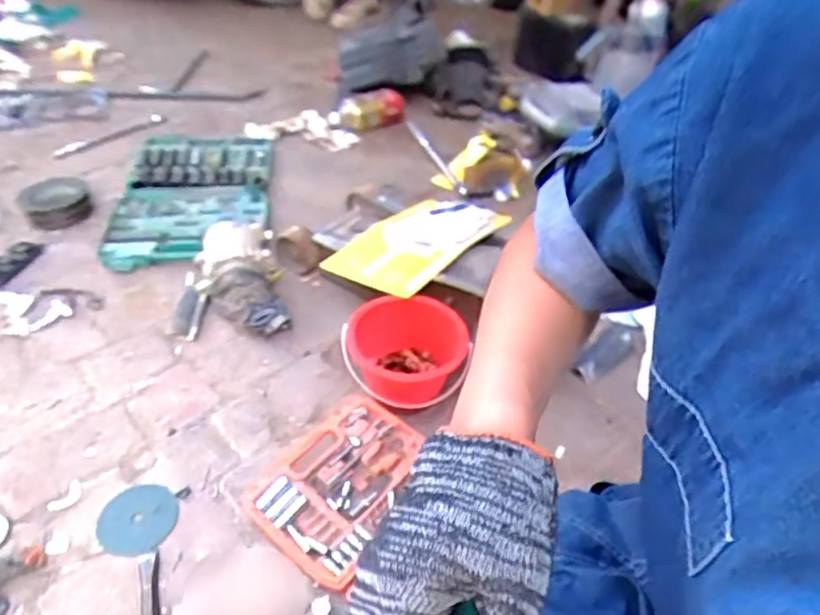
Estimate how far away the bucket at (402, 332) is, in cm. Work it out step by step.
Endpoints: (340, 344), (472, 344)
True size ≈ 21.2 cm
Size in the image = 472 - 340 = 132 px
Focal length ≈ 610 px
Distance = focal length × true size / size in the image = 610 × 21.2 / 132 = 98.0 cm
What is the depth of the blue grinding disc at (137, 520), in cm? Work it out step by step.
Endpoints: (97, 520), (177, 520)
True size ≈ 10.8 cm
Size in the image = 177 - 97 = 80 px
Distance = focal length × true size / size in the image = 610 × 10.8 / 80 = 82.3 cm
